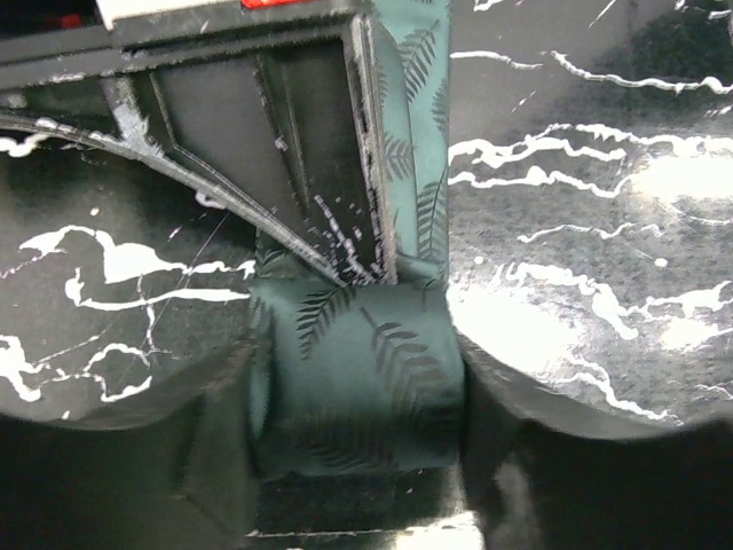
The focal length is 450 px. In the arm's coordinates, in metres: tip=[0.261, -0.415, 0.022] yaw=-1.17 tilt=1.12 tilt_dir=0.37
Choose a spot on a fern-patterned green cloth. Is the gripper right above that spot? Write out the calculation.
Fern-patterned green cloth: at (364, 398)
Where the gripper would land: (362, 337)
Offset right in the image ≈ -0.002 m
Offset up in the image ≈ -0.020 m
Image right, in the arm's axes = (cos(yaw), sin(yaw)) = (cos(-1.17), sin(-1.17)) = (0.390, -0.921)
Image up, in the arm's axes = (-sin(yaw), cos(yaw)) = (0.921, 0.390)
Move = offset right × image right + offset up × image up = -0.002 × (0.390, -0.921) + (-0.020) × (0.921, 0.390) = (-0.019, -0.006) m
New position = tip + move = (0.261, -0.415) + (-0.019, -0.006) = (0.242, -0.421) m
Length of the move = √((-0.019)² + (-0.006)²) = 0.01992 m
Lined up (within 0.02 m)? 0.01992 < 0.02, so yes
